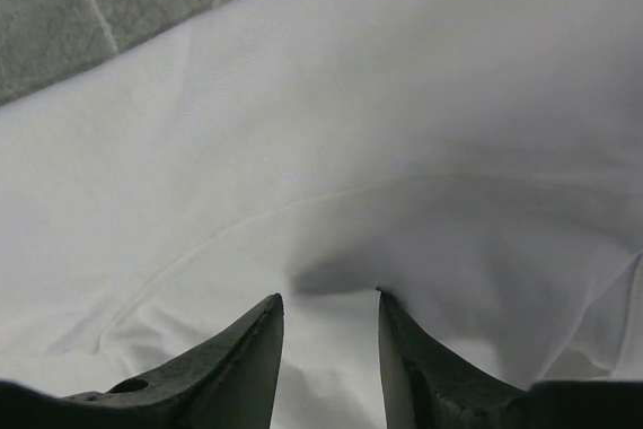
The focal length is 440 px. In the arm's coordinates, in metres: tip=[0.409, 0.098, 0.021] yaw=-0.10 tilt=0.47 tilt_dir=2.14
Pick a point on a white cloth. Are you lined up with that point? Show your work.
White cloth: pixel (475, 149)
Spot straight below the gripper: (331, 303)
Error right in the picture ~ 0.041 m
Error up in the picture ~ 0.056 m
Picture right, in the arm's axes = (cos(yaw), sin(yaw)) = (cos(-0.10), sin(-0.10)) = (0.995, -0.100)
Picture up, in the arm's axes = (-sin(yaw), cos(yaw)) = (0.100, 0.995)
Move = error right * picture right + error up * picture up = 0.041 * (0.995, -0.100) + 0.056 * (0.100, 0.995) = (0.046, 0.052) m
New position = tip + move = (0.409, 0.098) + (0.046, 0.052) = (0.455, 0.150) m
Length of the move = sqrt(0.046**2 + 0.052**2) = 0.069 m
Lined up (within 0.02 m)? 0.069 >= 0.02, so no
